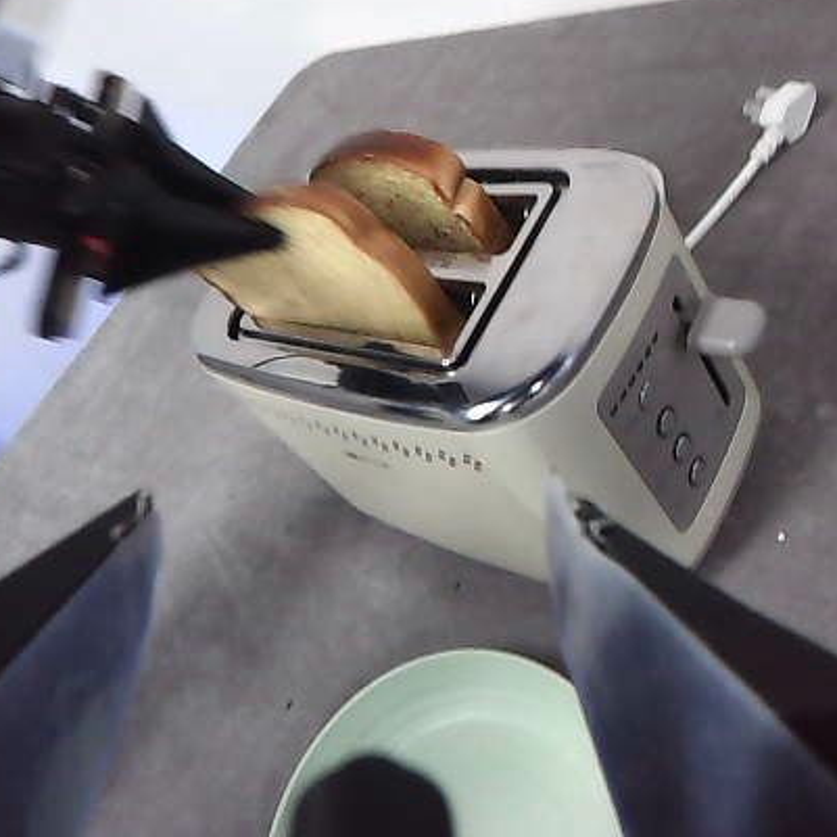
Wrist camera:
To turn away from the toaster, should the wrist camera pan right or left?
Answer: Left
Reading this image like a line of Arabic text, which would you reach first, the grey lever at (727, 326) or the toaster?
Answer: The grey lever
